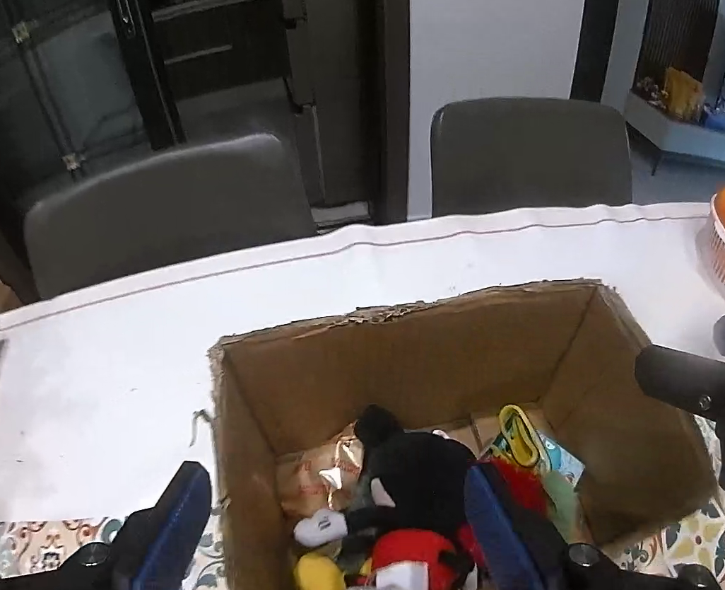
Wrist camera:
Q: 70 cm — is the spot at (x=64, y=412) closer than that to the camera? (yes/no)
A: yes
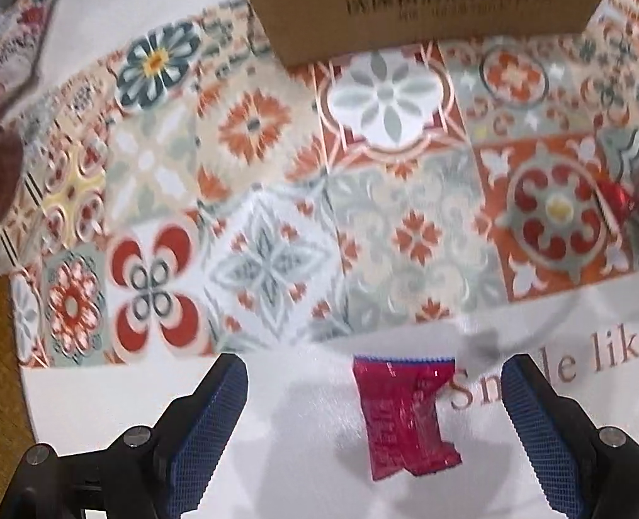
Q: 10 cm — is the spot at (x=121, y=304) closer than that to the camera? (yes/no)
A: no
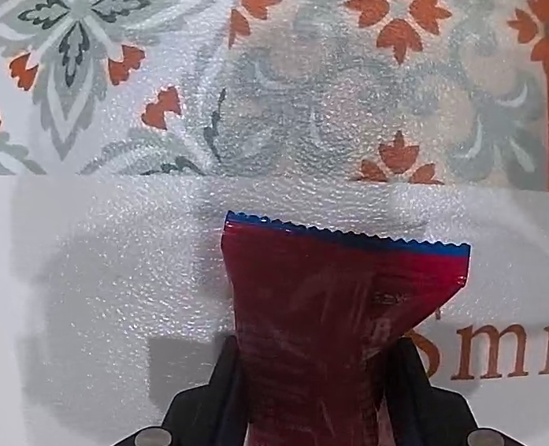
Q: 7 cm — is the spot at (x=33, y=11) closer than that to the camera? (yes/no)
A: no
